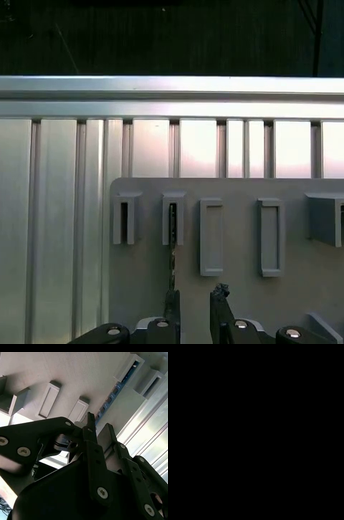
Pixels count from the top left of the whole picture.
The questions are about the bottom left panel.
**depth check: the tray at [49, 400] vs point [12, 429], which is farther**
tray at [49, 400]

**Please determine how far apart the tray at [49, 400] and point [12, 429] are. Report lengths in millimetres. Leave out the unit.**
130

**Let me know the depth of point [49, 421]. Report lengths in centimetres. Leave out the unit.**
10.7

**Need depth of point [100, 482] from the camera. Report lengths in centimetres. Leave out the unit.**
7.1

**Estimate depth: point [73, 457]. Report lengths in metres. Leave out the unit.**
0.114

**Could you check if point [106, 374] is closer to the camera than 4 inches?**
No.

